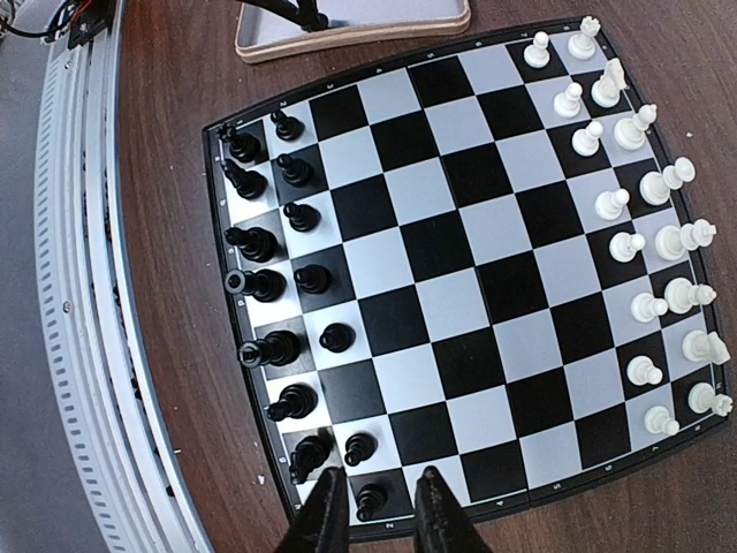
1. Is the gap between the camera and the black pawn at <371, 501> smaller than 9.4 centimetres? Write 1 for yes and 0 for no.
0
2. which of the spot at <453, 201> and the spot at <233, 57> does the camera see from farther away
Use a full sentence.
Between the spot at <453, 201> and the spot at <233, 57>, the object deeper in the scene is the spot at <233, 57>.
3. What's the distance from my viewpoint to the spot at <693, 309>? Use a full sentence.
The camera sees the spot at <693, 309> at a depth of 17.1 centimetres.
4. Which is further off, the spot at <612, 259> or the spot at <107, 146>? Use a full sentence.
Comparing how far the spot at <612, 259> and the spot at <107, 146> are from the camera, the farther is the spot at <107, 146>.
5. Could you estimate how far the spot at <378, 241> is from the camera? Use a full sentence.
The distance from the camera to the spot at <378, 241> comes out to 20.7 centimetres.
6. At what distance from the camera does the spot at <253, 315> appear? Use a full sentence.
The distance from the camera to the spot at <253, 315> comes out to 21.5 centimetres.
7. So how far is the black pawn at <371, 501> from the spot at <453, 201>? Use a full sentence.
The distance from the black pawn at <371, 501> to the spot at <453, 201> is 16.8 centimetres.
